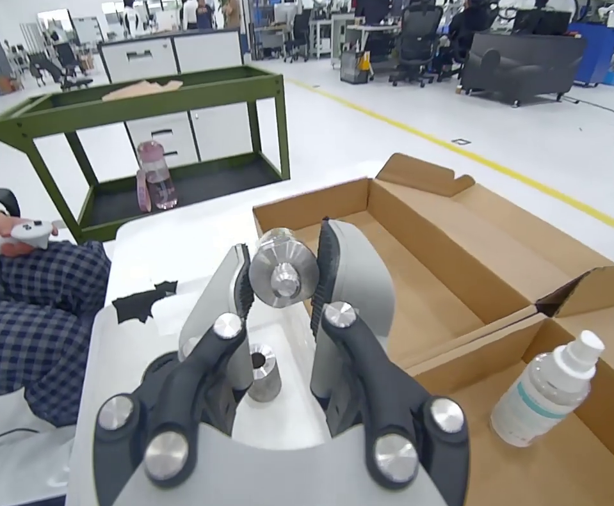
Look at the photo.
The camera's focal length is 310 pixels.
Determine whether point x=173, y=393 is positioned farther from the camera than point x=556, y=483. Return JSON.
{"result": false}
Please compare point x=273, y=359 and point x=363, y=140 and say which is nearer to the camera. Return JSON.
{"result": "point x=273, y=359"}
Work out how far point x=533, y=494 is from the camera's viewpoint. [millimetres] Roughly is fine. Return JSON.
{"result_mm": 241}
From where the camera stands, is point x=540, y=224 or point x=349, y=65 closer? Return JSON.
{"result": "point x=540, y=224"}
